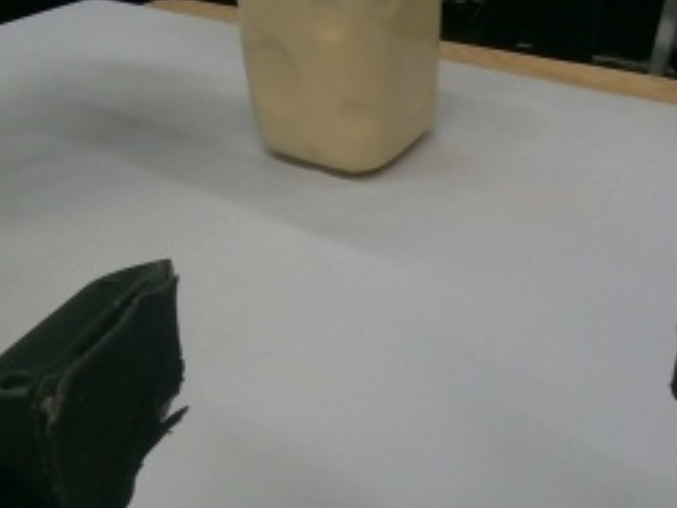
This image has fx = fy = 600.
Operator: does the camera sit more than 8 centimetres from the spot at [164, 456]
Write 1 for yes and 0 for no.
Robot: 1
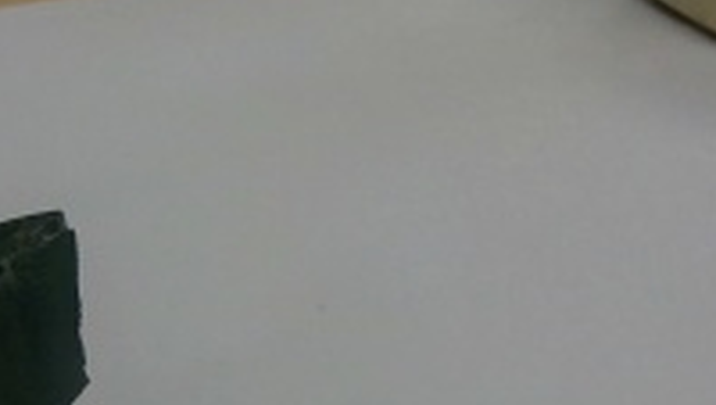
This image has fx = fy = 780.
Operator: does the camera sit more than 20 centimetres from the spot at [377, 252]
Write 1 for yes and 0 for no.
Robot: 1
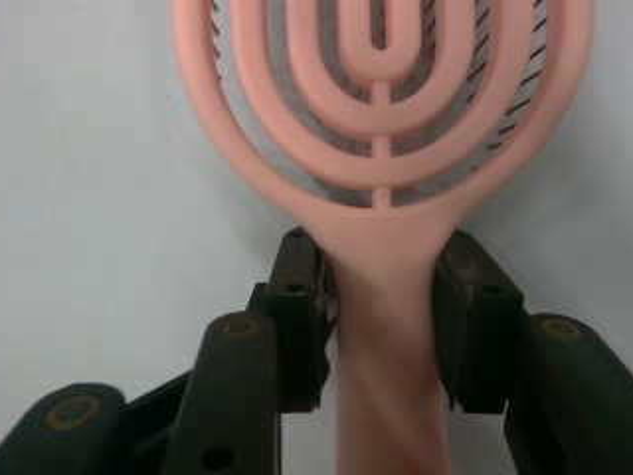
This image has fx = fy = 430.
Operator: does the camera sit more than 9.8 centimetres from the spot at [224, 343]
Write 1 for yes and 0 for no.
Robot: 0
